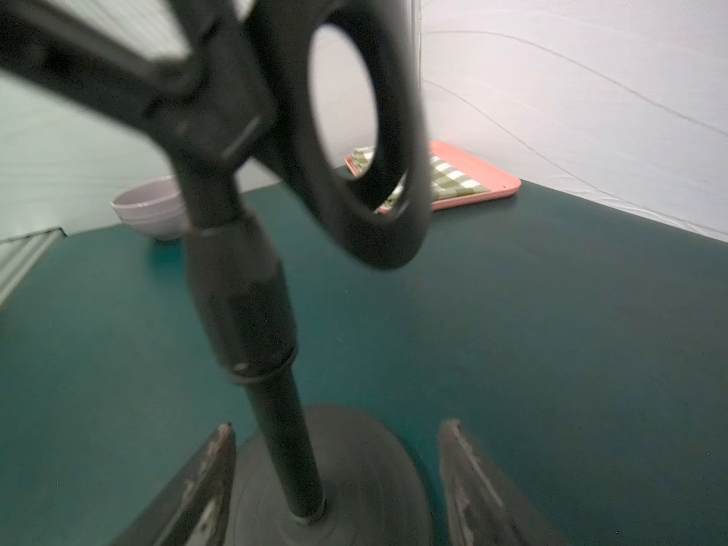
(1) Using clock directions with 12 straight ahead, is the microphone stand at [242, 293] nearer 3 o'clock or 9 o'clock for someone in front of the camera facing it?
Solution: 3 o'clock
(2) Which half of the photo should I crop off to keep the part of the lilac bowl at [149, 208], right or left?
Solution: right
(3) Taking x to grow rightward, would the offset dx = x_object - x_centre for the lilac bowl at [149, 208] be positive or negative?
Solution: negative
